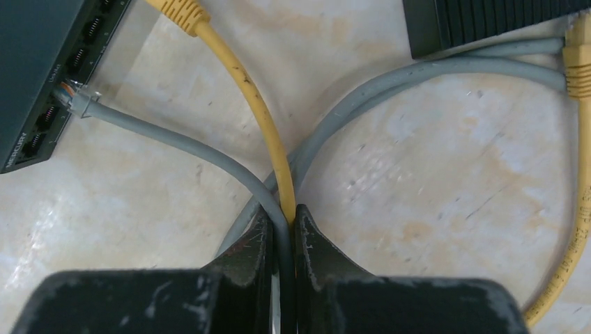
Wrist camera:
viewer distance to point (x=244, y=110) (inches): 5.4
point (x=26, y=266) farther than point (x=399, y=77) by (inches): 1.5
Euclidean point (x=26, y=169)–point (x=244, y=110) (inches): 4.5
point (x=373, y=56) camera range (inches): 5.1
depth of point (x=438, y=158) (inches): 5.6
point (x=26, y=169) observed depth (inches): 5.8
